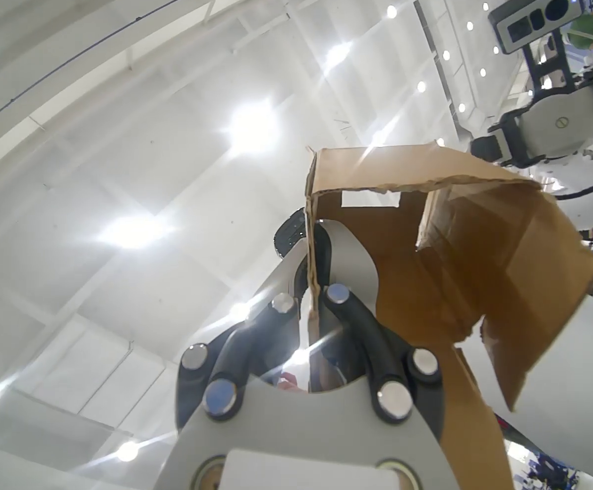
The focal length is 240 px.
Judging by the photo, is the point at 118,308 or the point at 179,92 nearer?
the point at 179,92

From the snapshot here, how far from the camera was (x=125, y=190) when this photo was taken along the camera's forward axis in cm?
351.5

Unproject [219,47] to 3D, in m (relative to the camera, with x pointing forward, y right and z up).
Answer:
(3.381, -1.140, 2.959)

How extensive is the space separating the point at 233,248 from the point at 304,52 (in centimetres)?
340.9

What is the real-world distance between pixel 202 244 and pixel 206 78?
254.1 centimetres

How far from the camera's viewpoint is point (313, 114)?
387.3 centimetres

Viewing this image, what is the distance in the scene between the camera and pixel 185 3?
9.116 ft

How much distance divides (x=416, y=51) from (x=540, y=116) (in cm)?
576.7

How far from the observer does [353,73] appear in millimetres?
3909

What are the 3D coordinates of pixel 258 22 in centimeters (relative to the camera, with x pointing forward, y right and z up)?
(340.1, -57.6, 341.0)

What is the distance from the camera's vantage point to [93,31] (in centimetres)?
244.5

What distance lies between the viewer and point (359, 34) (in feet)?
12.516

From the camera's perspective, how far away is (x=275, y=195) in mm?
3987

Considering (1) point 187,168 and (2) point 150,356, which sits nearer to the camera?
(1) point 187,168

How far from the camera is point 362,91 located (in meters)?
4.029

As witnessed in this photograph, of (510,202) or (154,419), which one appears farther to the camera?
(154,419)

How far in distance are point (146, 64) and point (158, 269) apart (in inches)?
119.68
